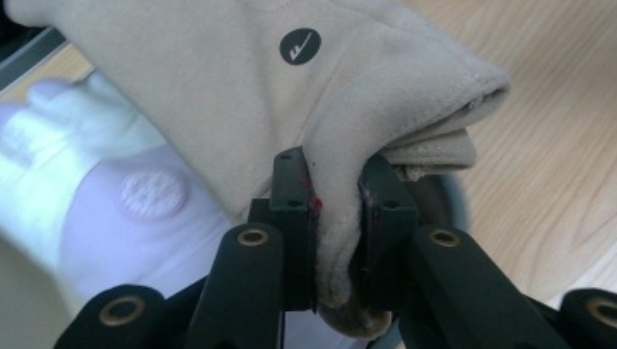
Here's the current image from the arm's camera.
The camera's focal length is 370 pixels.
farther from camera: the spot at 612,185 than the spot at 482,24? Write 1 for yes and 0 for no.
0
Under 0.3m from the camera, the spot at 89,262? Write 1 for yes and 0 for no.
1
Who is nearer to the camera, the spot at 79,240 or the spot at 306,147?
The nearer one is the spot at 306,147.
In this picture, how far from the camera is the spot at 568,130 in meters?
The depth is 0.216m.
How far is it from the spot at 79,240 over to the spot at 306,147 in meters?
roughly 0.113m
Quick one: depth of the spot at 241,136 in meters?
Looks like 0.124m.
How far from the spot at 482,24 is the spot at 568,130 in meters?
I get 0.097m.
